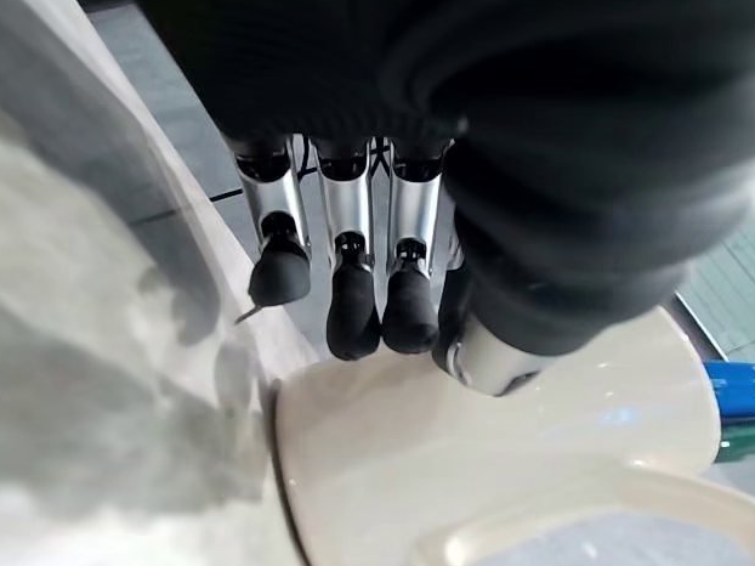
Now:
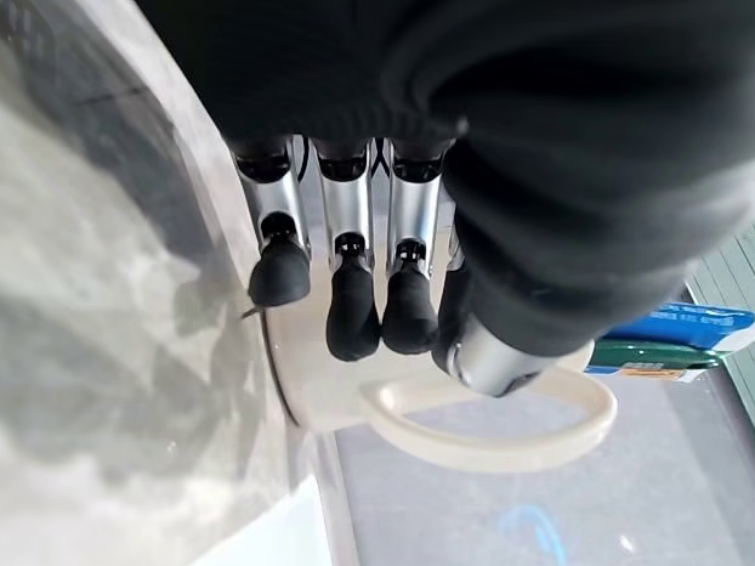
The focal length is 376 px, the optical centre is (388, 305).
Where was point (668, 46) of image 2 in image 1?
on the gripper
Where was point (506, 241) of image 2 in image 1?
on the gripper
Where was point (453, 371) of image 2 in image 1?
on the gripper
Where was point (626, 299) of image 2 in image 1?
on the gripper
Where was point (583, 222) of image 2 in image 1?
on the gripper
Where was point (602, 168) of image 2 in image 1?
on the gripper
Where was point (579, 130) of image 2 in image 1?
on the gripper
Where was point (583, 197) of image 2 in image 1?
on the gripper
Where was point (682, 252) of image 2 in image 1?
on the gripper
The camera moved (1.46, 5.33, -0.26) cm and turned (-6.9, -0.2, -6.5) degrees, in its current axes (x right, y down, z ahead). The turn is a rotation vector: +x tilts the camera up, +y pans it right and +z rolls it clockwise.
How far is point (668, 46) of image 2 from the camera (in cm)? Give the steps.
In image 1: it moves with the camera, so can't triangulate
Estimated depth: about 3.9 cm
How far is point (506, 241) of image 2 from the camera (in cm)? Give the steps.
In image 1: it moves with the camera, so can't triangulate
Estimated depth: about 6.9 cm
